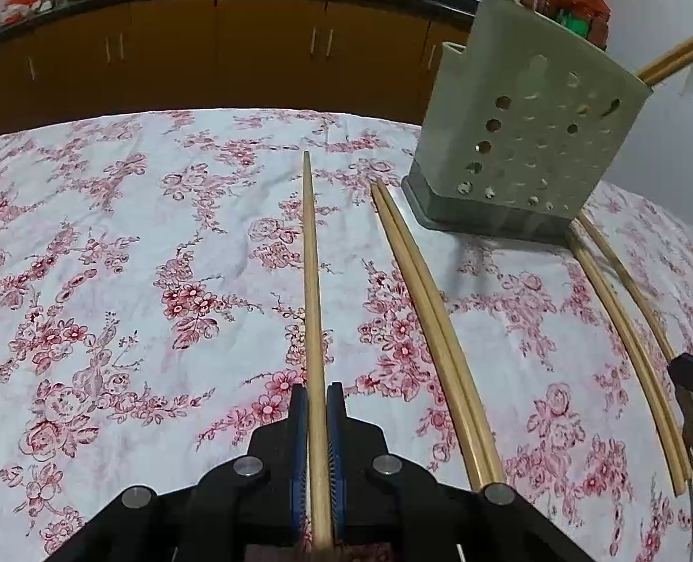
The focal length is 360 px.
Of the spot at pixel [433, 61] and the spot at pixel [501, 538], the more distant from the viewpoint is the spot at pixel [433, 61].
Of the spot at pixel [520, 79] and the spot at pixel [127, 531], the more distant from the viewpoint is the spot at pixel [520, 79].
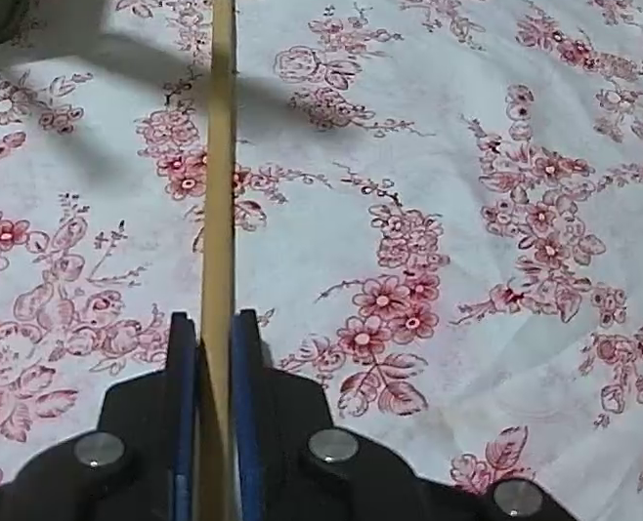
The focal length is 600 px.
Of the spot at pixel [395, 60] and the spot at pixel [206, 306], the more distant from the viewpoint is the spot at pixel [395, 60].
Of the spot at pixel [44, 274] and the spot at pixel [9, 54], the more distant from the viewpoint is the spot at pixel [9, 54].
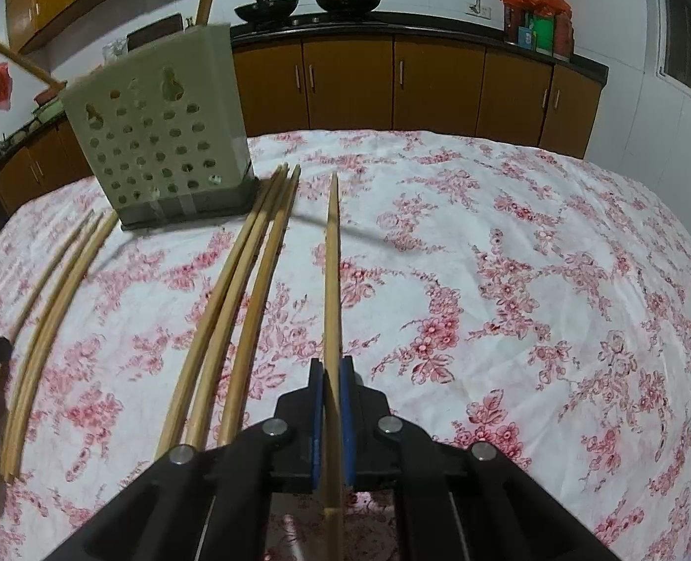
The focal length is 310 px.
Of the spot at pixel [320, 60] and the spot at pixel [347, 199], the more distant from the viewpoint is the spot at pixel [320, 60].
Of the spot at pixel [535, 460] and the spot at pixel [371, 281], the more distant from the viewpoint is the spot at pixel [371, 281].
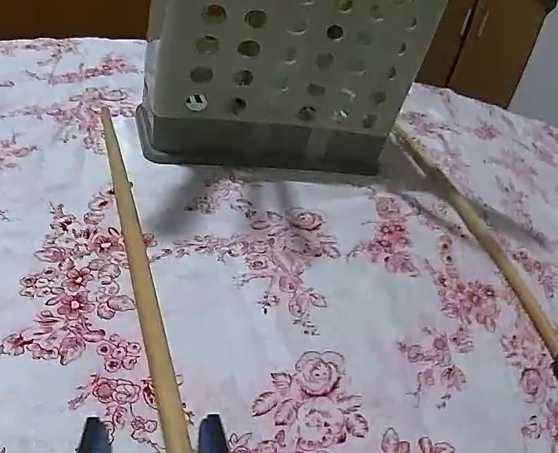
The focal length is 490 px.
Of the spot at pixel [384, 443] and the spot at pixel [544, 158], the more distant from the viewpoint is the spot at pixel [544, 158].
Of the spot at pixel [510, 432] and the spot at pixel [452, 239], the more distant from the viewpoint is the spot at pixel [452, 239].
